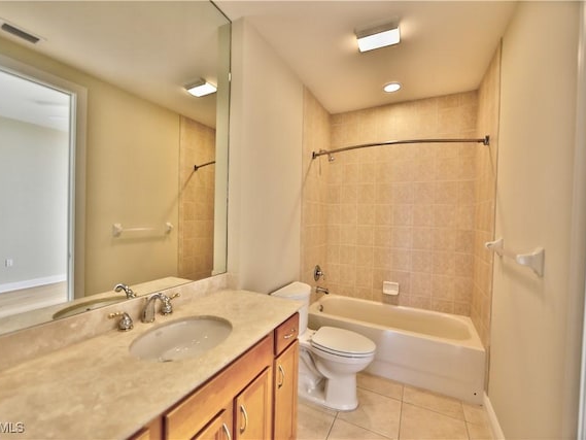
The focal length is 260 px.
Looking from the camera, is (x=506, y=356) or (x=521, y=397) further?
(x=506, y=356)

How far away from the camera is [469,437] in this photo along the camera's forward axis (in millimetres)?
1602

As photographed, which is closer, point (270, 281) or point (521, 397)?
point (521, 397)

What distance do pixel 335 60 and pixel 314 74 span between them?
0.26m

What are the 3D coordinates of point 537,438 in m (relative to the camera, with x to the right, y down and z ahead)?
(0.98, 0.88, 1.08)

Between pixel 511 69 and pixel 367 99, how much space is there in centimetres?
130

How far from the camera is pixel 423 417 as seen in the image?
68.6 inches

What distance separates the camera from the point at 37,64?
0.86m

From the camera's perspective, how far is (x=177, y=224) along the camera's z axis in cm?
142

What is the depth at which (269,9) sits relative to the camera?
1517mm

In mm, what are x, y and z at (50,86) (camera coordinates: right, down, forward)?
(-893, -493, 904)

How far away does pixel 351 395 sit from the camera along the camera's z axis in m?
1.81

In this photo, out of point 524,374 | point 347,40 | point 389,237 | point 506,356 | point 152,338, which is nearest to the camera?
point 152,338

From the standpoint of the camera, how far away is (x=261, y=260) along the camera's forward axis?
1.83m

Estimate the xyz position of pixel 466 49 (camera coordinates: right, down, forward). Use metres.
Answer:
(1.24, -1.22, 1.90)

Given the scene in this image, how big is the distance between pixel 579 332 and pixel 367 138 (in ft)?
8.07

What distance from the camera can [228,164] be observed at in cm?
163

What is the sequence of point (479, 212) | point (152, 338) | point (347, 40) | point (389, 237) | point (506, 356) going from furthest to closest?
point (389, 237)
point (479, 212)
point (347, 40)
point (506, 356)
point (152, 338)

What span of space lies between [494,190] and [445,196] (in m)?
0.75

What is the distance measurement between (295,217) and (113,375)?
1.77 m

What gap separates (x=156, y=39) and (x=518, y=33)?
194cm

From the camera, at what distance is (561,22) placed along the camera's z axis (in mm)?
995

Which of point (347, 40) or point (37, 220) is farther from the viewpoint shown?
point (347, 40)
